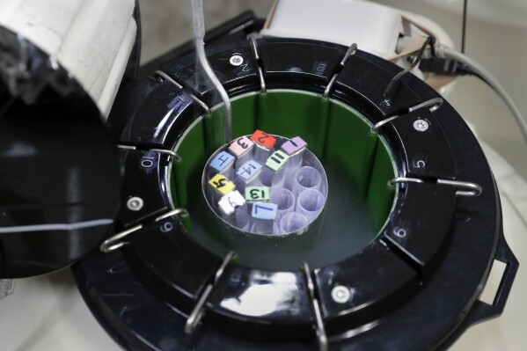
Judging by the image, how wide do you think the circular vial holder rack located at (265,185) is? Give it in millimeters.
74 mm.

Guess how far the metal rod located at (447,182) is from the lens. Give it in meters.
0.510 m.

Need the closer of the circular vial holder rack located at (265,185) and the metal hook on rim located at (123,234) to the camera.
The metal hook on rim.

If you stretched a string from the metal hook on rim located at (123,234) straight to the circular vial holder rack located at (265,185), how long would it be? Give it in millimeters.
110 mm.

